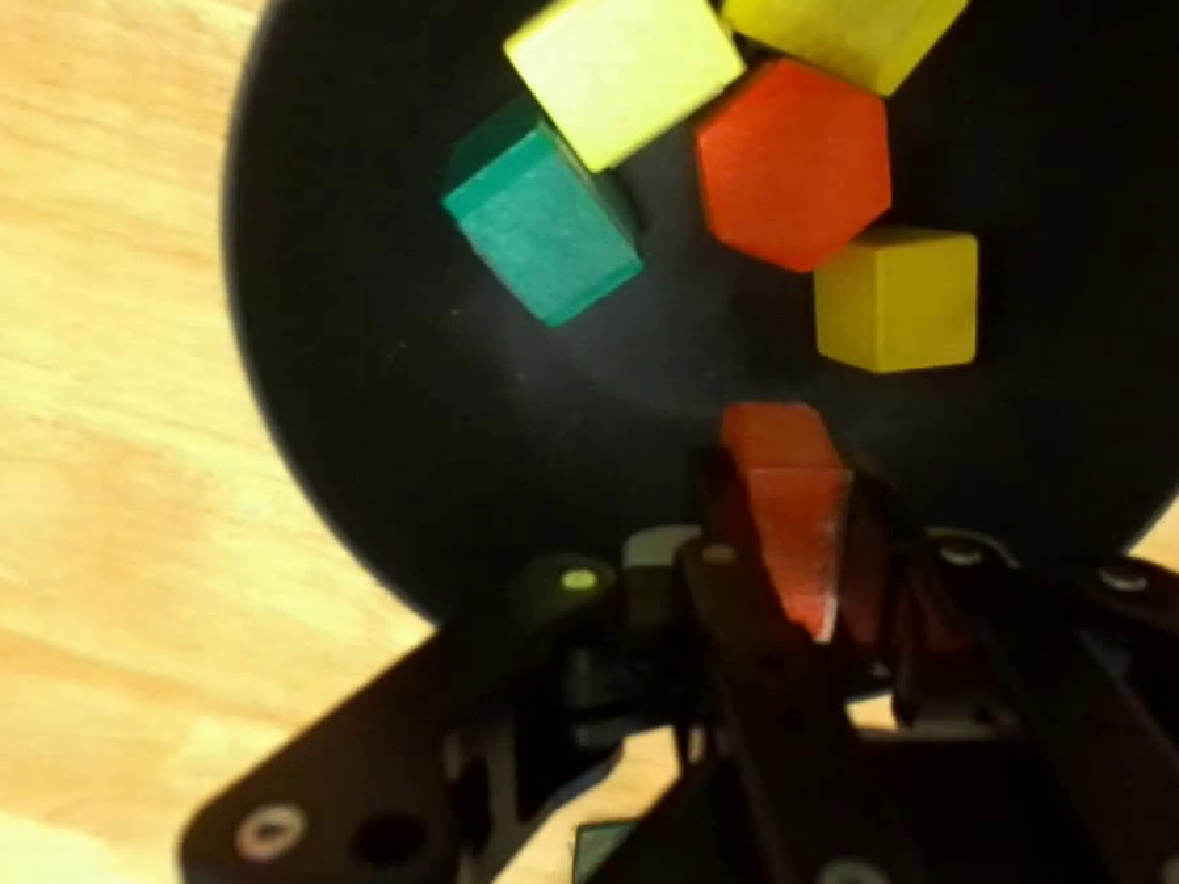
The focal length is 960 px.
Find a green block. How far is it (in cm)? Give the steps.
Position in the image: (546, 226)
Edges: (490, 161), (599, 299)
Size in the image = sqrt((599 - 490)^2 + (299 - 161)^2) = 176 px
True size: about 3.3 cm
Distance from the camera = focal length * true size / size in the image = 960 * 3.3 / 176 = 18.0 cm
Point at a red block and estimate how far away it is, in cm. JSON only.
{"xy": [788, 451], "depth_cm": 16.2}
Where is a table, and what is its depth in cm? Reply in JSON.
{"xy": [55, 380], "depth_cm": 24.0}
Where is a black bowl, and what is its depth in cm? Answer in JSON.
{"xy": [343, 392], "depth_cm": 18.6}
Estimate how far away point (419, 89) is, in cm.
18.7
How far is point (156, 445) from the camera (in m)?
0.25
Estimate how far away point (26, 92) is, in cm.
20.9
